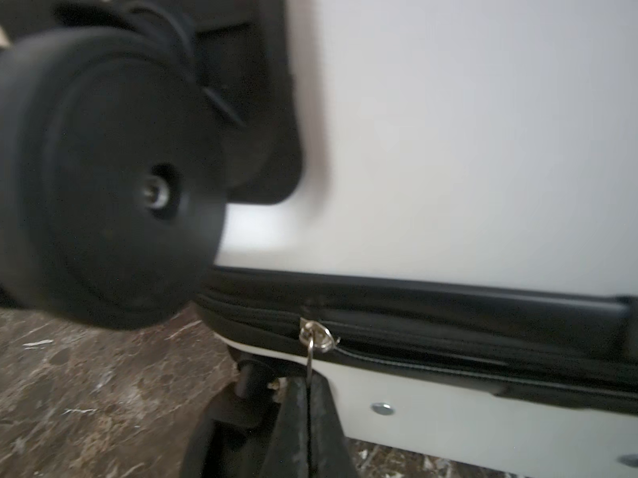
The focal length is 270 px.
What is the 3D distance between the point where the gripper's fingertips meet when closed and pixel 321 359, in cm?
1.1

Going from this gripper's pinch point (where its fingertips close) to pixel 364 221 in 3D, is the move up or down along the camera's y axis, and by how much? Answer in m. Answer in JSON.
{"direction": "up", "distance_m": 0.054}

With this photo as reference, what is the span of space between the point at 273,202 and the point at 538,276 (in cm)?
6.9

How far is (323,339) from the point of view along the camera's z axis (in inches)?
3.65

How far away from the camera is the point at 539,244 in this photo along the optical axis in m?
0.063

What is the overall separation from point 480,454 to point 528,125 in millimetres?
157

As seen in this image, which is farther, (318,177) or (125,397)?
(125,397)

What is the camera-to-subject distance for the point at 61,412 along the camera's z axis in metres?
0.199

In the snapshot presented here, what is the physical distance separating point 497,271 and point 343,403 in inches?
3.81

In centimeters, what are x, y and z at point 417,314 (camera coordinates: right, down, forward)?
(2.8, 2.1, 7.9)

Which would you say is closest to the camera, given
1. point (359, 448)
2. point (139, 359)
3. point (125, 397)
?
point (359, 448)

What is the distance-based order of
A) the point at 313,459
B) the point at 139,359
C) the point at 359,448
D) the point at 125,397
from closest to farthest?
the point at 313,459 < the point at 359,448 < the point at 125,397 < the point at 139,359

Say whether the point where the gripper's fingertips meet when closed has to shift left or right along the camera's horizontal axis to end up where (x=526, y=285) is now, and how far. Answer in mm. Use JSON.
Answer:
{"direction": "right", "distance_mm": 56}

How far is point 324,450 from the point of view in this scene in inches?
2.43

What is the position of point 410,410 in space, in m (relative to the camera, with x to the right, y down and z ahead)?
(0.041, 0.072, 0.122)

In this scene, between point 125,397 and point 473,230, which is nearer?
point 473,230

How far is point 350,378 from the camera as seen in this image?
112 millimetres

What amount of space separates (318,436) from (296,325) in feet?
0.114

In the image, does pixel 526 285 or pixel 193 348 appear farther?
pixel 193 348

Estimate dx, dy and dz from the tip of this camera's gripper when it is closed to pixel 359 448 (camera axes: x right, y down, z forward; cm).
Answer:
(3.1, 8.3, 8.8)

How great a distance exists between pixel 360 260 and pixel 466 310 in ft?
0.101

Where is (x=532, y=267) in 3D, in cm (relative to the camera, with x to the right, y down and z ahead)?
(5.1, 0.7, 6.7)

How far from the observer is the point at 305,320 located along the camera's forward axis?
0.092 m

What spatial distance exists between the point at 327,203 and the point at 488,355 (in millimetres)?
64

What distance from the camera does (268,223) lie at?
0.258ft

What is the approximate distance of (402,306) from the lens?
7.9 centimetres

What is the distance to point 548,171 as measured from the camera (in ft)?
0.183
